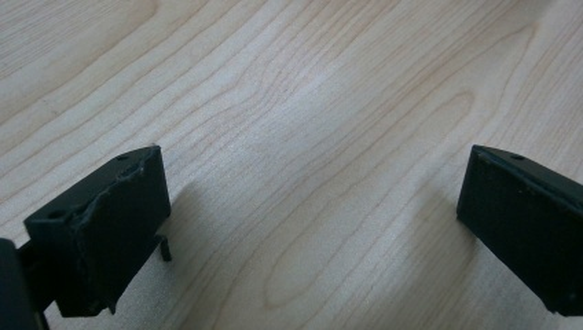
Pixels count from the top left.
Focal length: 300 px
How far away from the viewer does point (293, 117) sit, in centimetres? No need to be exact. Tell me briefly.
Point (293, 117) appears at a camera distance of 11 cm.
please estimate depth for point (277, 54)
Answer in centimetres. No need to be exact. Tell me briefly.
The camera is separated from point (277, 54) by 12 cm.
Distance of point (179, 301) relative to point (293, 117), in centimetres? No need to be exact. Tell me briefly.
The distance from point (293, 117) to point (179, 301) is 7 cm.
How far apart, point to point, are point (179, 290) and point (409, 307), in centimetres? No need to be exact. Tell me briefly.
The direct distance between point (179, 290) and point (409, 307) works out to 7 cm.
hey which is further back, point (268, 30) or point (189, 304)
Tell me briefly.
Between point (189, 304) and point (268, 30), the one that lies farther from the camera is point (268, 30).
depth of point (409, 307)
Answer in centimetres. No need to be exact. Tell me briefly.
The camera is separated from point (409, 307) by 8 cm.
Distance of point (179, 290) from the lens, in centimetres? No need to be exact. Tell me briefly.
The distance from the camera to point (179, 290) is 9 cm.
